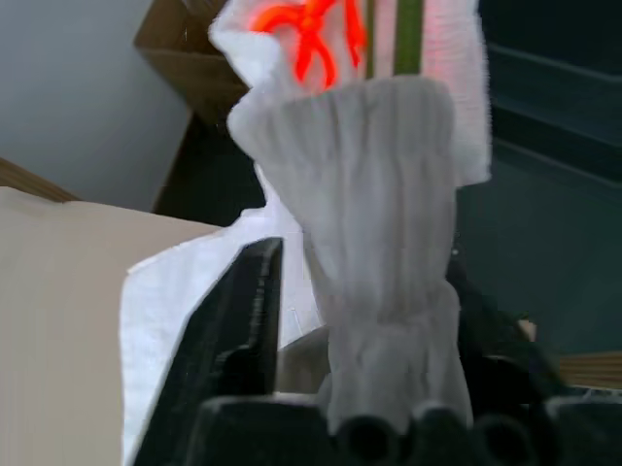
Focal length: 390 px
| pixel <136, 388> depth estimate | 293 mm. |
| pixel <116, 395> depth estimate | 298 mm. |
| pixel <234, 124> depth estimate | 80 mm. |
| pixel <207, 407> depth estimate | 58 mm. |
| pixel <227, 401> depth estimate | 58 mm. |
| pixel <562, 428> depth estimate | 55 mm. |
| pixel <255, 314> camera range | 65 mm. |
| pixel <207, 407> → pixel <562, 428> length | 52 mm. |
